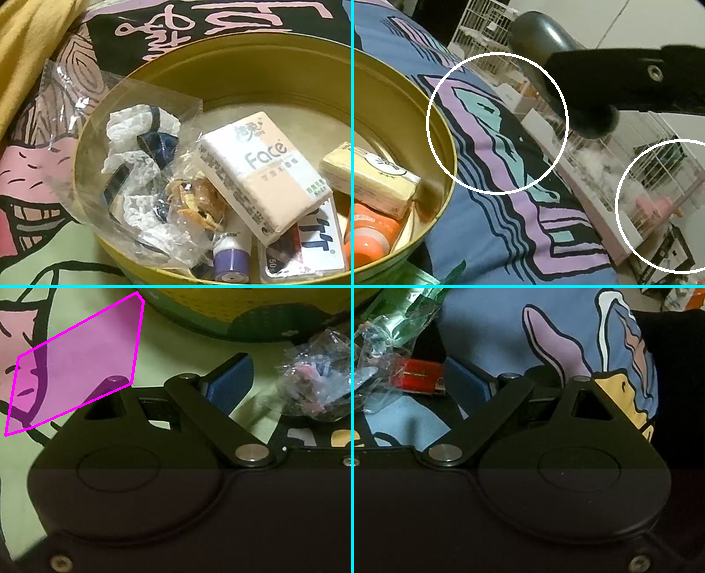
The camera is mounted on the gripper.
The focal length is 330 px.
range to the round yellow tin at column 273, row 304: 158 millimetres
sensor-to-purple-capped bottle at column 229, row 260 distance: 198 millimetres
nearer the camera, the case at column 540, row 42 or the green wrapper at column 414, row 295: The case
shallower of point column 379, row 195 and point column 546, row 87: Point column 546, row 87
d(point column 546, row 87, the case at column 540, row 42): 17 millimetres
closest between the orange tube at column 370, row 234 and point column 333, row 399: Point column 333, row 399
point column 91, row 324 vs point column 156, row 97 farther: Point column 156, row 97
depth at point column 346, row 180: 246 millimetres
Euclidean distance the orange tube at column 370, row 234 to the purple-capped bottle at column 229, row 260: 97 millimetres
